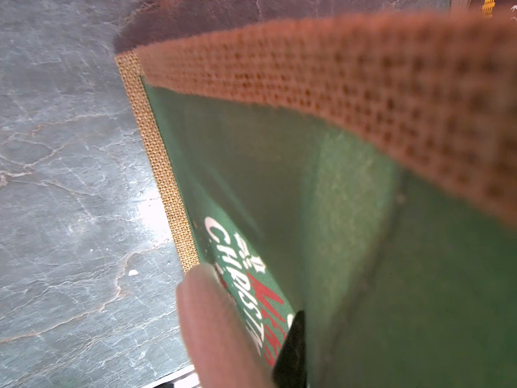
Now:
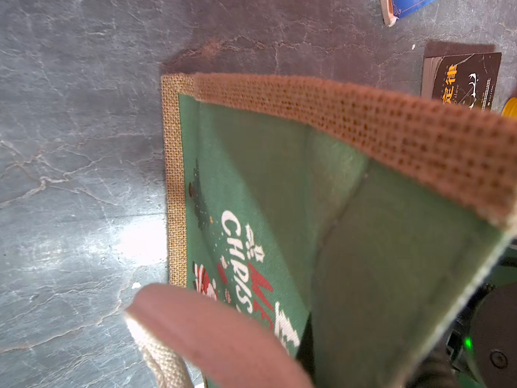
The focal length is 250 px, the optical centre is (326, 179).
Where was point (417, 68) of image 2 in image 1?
[443, 4]
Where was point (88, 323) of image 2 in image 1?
[91, 310]
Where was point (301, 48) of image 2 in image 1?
out of view
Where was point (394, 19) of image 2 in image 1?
out of view
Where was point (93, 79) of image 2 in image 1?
[29, 51]
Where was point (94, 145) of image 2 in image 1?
[50, 132]
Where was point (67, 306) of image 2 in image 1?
[64, 296]
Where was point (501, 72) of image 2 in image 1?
out of view
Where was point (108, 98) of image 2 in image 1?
[54, 73]
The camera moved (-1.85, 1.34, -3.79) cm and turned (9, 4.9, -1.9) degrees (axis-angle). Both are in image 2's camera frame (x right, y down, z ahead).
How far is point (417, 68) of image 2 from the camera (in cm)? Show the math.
Match in image 1: (443, 4)
Lens distortion: small, but non-square pixels can throw off triangulation
Depth ≈ 37.2 cm
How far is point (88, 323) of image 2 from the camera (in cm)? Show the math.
Match in image 1: (91, 310)
Lens distortion: small, but non-square pixels can throw off triangulation
Depth ≈ 21.9 cm
